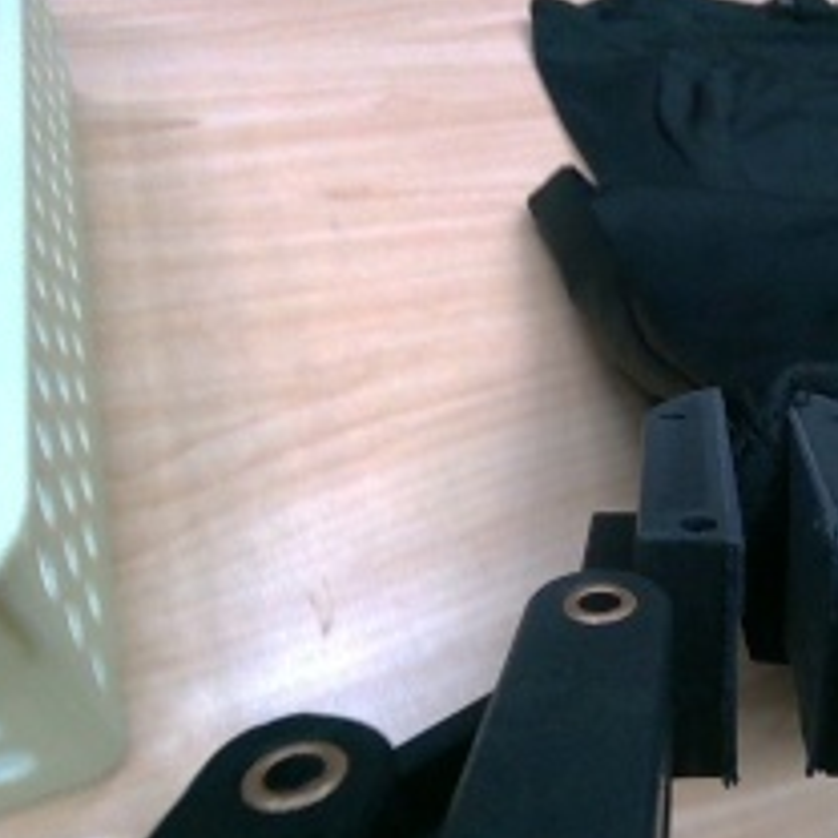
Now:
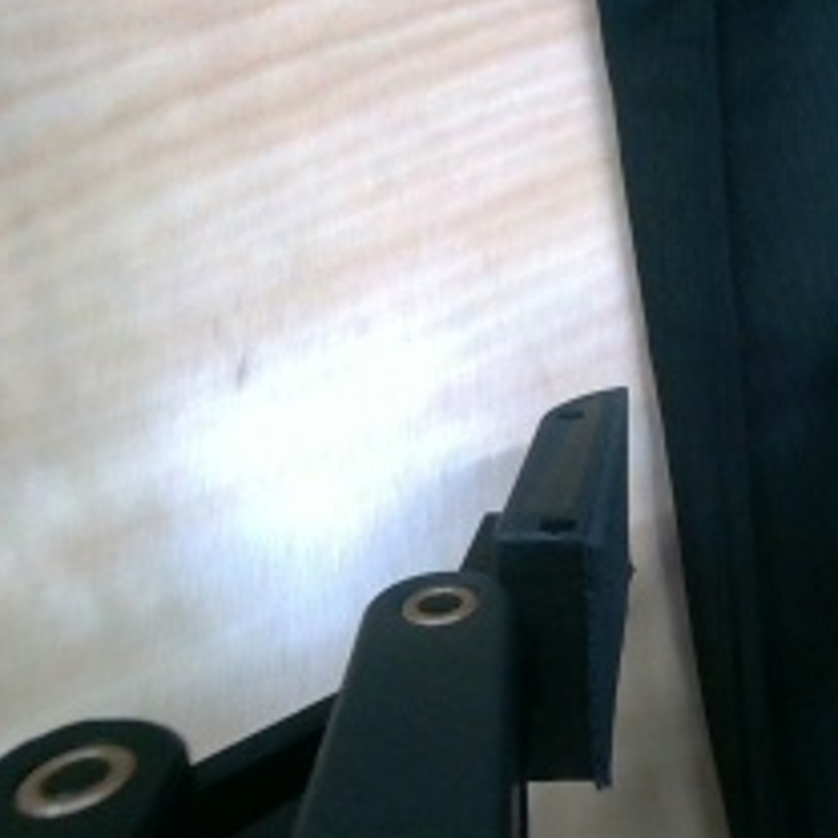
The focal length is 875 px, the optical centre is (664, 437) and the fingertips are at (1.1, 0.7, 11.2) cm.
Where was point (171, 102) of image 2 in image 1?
[288, 450]
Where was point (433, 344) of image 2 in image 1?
[445, 613]
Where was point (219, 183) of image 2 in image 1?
[318, 504]
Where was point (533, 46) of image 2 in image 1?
[516, 422]
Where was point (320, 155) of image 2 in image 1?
[381, 488]
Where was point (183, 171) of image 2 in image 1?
[296, 495]
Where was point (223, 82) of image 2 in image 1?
[322, 438]
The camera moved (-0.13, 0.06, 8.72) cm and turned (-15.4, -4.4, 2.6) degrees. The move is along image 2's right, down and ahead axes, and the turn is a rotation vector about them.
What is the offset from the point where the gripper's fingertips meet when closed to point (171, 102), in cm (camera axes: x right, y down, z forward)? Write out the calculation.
In image 1: (288, 450)
Lens distortion: small
Without the rotation = (288, 450) rotated by (15.4, 4.4, -2.6) degrees = (351, 229)
Parallax in x = 351 - 171 = 180 px
Pixels from centre = 351 - 664 = -313 px
Depth = (focal length * move right - pixels from centre * move ahead) / parallax = (875 * (-0.13) - (-313) * 8.72) / 180 = (-113.75 - (-2729.36)) / 180 = 2615.61 / 180 = 14.5 cm
Right of the camera = (x - centre x) * depth / focal length = (171 - 664) * 14.5 / 875 = -8.2 cm
Down from the camera = (y - centre y) * depth / focal length = (102 - 437) * 14.5 / 875 = -5.6 cm
From the fingertips = (right, down, depth) - fingertips = (-8.2, -5.6, 14.5) - (1.1, 0.7, 11.2) = (-9.3, -6.3, 3.3) cm
Would closing now pinch that exact spot? no
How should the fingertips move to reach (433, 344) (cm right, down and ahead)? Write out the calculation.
In image 1: (445, 613)
Lens distortion: small
Without the rotation = (445, 613) rotated by (15.4, 4.4, -2.6) degrees = (521, 382)
Parallax in x = 521 - 433 = 88 px
Pixels from centre = 521 - 664 = -143 px
Depth = (focal length * move right - pixels from centre * move ahead) / parallax = (875 * (-0.13) - (-143) * 8.72) / 88 = (-113.75 - (-1246.96)) / 88 = 1133.21 / 88 = 12.9 cm
Right of the camera = (x - centre x) * depth / focal length = (433 - 664) * 12.9 / 875 = -3.4 cm
Down from the camera = (y - centre y) * depth / focal length = (344 - 437) * 12.9 / 875 = -1.4 cm
From the fingertips = (right, down, depth) - fingertips = (-3.4, -1.4, 12.9) - (1.1, 0.7, 11.2) = (-4.5, -2.1, 1.7) cm
Would closing now pinch that exact spot? no
